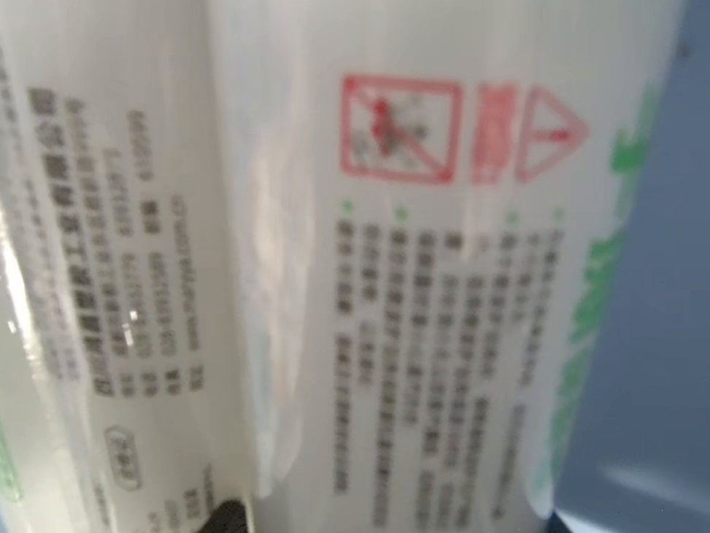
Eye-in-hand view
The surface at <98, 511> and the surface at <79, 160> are 2 inches apart.
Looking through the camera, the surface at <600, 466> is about 4 inches away.
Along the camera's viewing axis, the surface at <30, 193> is 3 inches out.
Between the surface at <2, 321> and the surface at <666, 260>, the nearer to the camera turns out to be the surface at <666, 260>.
